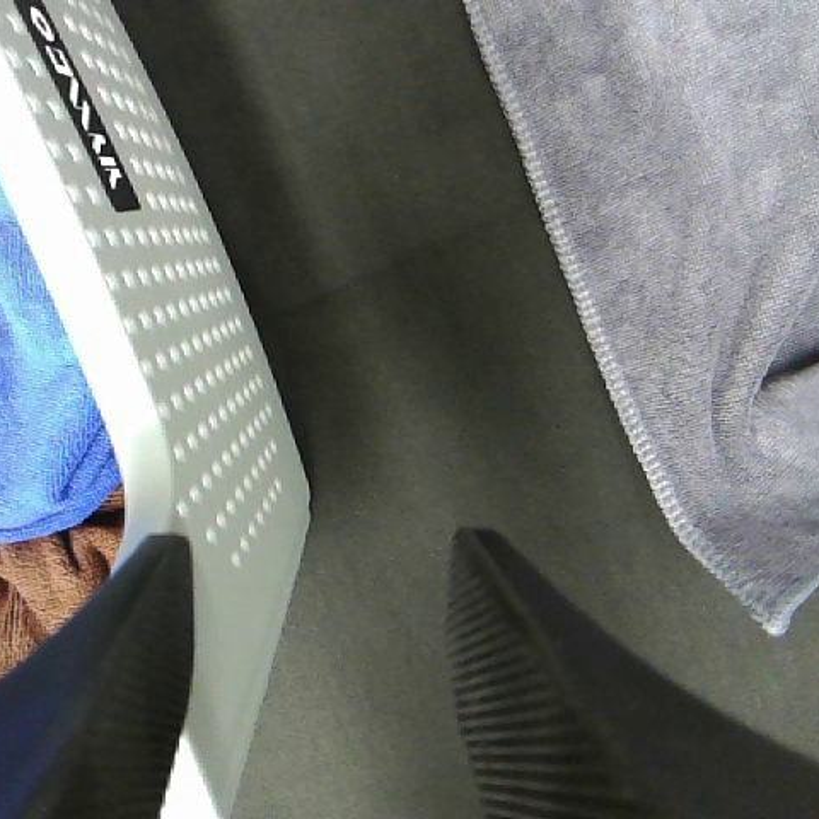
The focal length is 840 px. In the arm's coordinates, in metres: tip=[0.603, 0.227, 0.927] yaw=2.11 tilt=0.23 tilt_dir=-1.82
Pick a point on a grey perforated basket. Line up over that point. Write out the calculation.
Grey perforated basket: at (67, 111)
Going straight down, the gripper lands at: (391, 355)
Error right in the picture ≈ -0.067 m
Error up in the picture ≈ 0.073 m
Picture right, in the arm's axes = (cos(yaw), sin(yaw)) = (cos(2.11), sin(2.11)) = (-0.513, 0.858)
Picture up, in the arm's axes = (-sin(yaw), cos(yaw)) = (-0.858, -0.513)
Move = error right × picture right + error up × picture up = -0.067 × (-0.513, 0.858) + 0.073 × (-0.858, -0.513) = (-0.028, -0.095) m
New position = tip + move = (0.603, 0.227) + (-0.028, -0.095) = (0.575, 0.132) m
Length of the move = √((-0.028)² + (-0.095)²) = 0.099 m
Lined up to begin with (within 0.02 m)? 0.099 ≥ 0.02, so no
